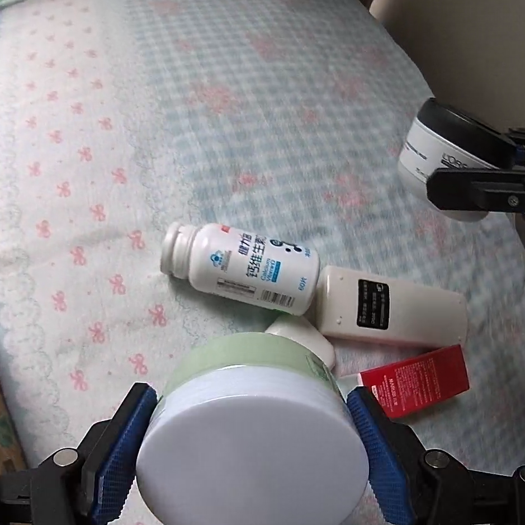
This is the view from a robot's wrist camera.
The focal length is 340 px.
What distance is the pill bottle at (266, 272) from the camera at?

22.5cm

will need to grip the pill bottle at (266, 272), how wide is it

4.7cm

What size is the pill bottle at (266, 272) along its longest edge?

11.0cm

